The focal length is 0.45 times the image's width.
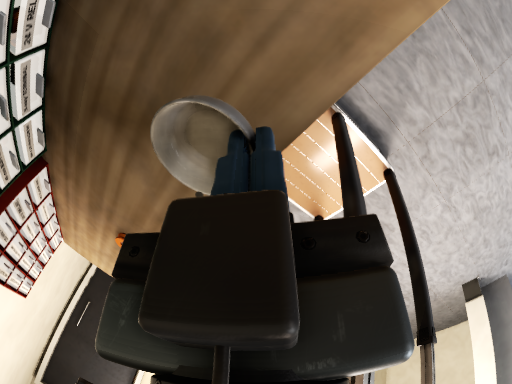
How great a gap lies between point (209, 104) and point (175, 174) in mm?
78

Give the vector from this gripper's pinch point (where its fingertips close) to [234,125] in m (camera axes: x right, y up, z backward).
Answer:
(-0.014, 0.016, -0.004)

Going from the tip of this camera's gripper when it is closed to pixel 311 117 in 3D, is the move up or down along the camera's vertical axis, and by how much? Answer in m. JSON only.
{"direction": "up", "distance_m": 0.045}

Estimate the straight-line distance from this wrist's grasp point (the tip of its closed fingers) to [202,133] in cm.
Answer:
4.5

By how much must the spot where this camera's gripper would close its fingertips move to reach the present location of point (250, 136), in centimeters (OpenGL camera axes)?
(-0.2, 0.2, 1.8)

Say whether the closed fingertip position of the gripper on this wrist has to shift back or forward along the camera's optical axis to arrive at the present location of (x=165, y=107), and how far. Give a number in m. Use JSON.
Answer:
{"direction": "back", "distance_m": 0.020}

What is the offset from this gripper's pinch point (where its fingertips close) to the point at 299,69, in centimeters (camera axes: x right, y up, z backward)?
(4.2, 8.3, -4.0)

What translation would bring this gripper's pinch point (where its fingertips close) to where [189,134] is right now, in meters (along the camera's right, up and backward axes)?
(-0.051, 0.014, -0.021)

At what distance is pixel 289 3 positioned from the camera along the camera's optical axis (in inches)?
6.07

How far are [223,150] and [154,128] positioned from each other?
56 millimetres

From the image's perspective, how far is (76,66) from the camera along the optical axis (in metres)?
0.223

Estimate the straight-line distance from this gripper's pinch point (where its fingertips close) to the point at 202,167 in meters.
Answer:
0.059

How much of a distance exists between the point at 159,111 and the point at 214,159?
6.4 cm

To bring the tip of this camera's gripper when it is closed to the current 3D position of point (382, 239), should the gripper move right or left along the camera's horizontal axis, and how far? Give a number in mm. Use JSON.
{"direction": "right", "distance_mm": 41}

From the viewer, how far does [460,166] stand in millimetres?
1044

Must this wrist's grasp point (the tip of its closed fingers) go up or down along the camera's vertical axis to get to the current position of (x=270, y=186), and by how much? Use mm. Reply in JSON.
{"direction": "down", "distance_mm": 29}

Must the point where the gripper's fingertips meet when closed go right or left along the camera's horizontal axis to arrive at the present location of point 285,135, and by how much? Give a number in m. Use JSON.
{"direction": "right", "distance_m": 0.033}

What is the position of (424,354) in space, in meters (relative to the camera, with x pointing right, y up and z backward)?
(0.484, -0.467, -0.426)

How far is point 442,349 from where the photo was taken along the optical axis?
2.678 m

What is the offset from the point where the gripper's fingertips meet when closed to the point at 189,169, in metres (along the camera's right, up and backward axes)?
(-0.055, -0.012, -0.036)
